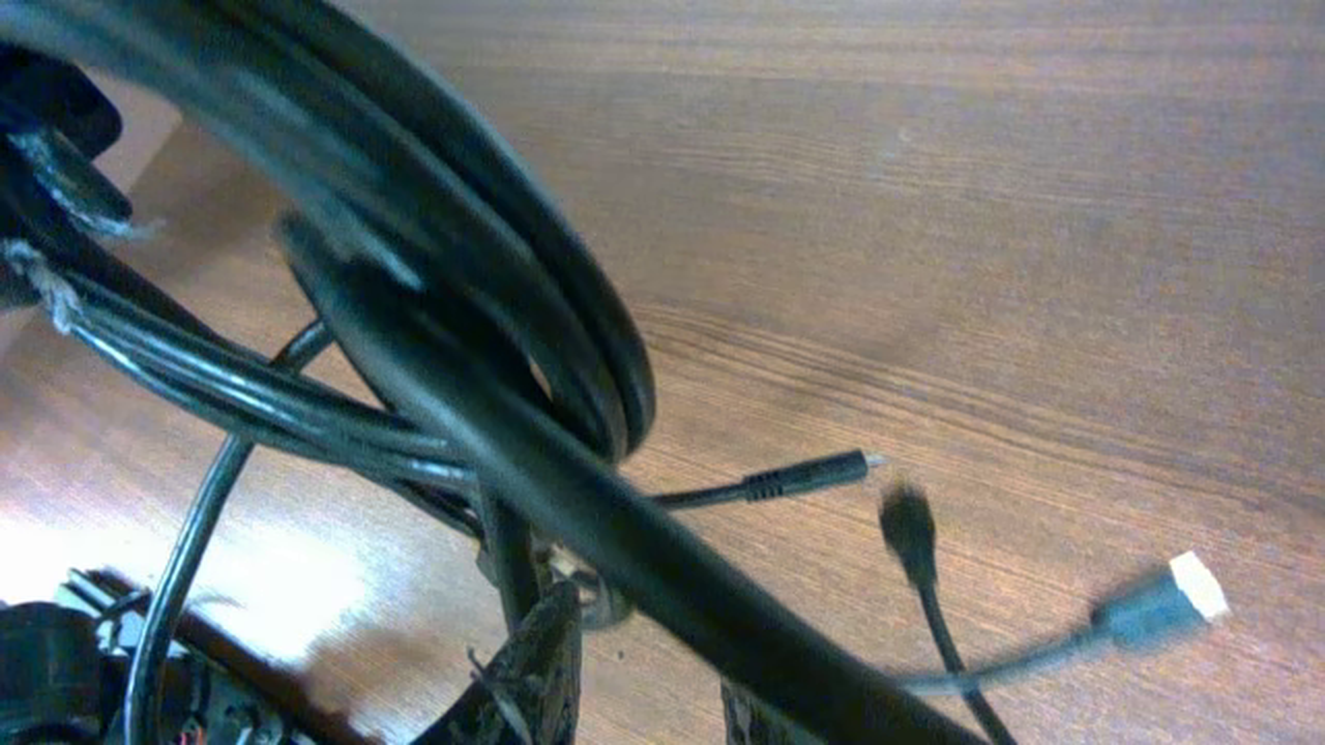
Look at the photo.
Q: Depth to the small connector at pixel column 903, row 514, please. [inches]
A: About 15.5 in
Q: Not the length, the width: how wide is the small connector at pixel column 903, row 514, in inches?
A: About 1.1 in
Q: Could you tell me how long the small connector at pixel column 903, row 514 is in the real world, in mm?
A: About 58 mm
